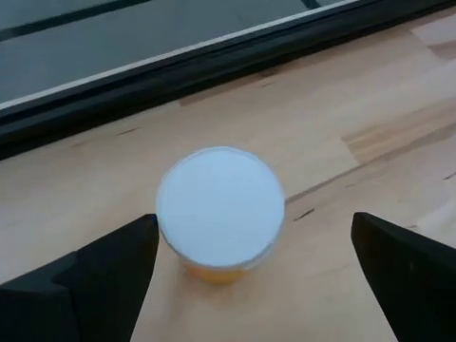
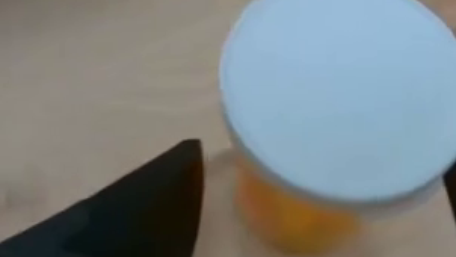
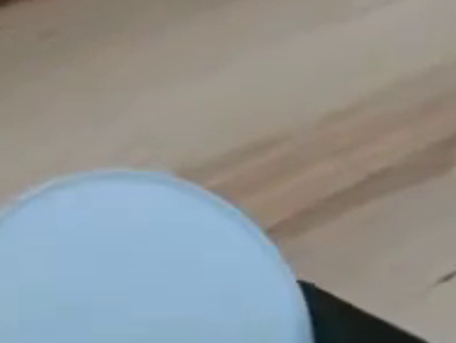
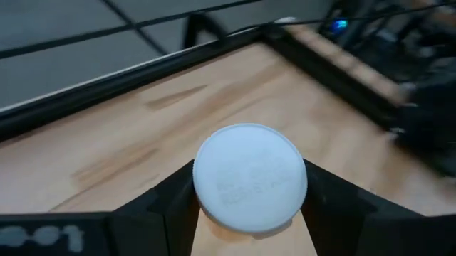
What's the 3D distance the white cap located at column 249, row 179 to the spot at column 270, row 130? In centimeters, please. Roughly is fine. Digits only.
2
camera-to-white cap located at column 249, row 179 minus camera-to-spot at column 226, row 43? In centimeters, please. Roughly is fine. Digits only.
-34
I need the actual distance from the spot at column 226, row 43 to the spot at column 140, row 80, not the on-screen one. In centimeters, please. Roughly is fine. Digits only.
18
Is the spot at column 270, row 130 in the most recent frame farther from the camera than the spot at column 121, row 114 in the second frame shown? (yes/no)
No.
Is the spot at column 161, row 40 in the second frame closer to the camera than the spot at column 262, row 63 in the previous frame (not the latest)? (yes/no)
Yes.
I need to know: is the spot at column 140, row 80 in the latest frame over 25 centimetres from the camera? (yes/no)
Yes.
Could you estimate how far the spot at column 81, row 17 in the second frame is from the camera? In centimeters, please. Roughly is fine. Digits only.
17
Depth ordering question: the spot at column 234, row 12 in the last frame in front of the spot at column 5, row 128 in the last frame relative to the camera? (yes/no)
No.
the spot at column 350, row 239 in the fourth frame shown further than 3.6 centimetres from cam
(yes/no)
Yes.
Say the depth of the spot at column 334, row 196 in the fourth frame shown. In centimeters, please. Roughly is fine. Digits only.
7
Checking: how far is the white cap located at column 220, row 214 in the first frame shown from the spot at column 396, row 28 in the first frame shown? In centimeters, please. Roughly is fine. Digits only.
25
